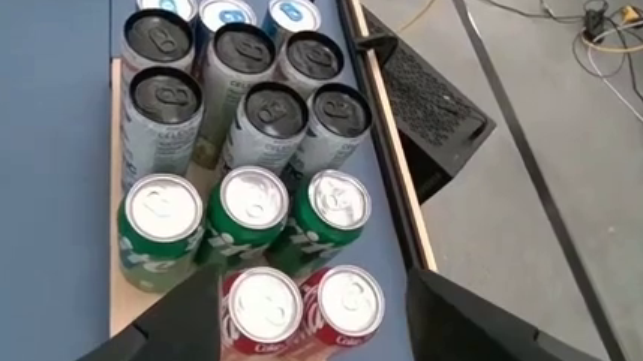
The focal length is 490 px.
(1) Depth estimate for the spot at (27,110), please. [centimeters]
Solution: 51.0 centimeters
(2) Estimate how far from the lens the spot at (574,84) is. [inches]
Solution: 97.4 inches
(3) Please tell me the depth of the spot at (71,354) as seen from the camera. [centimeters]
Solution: 41.1 centimeters
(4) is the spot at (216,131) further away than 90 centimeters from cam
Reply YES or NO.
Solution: NO
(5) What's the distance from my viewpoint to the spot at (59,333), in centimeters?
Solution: 41.5 centimeters
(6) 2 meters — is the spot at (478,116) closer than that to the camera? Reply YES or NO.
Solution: YES
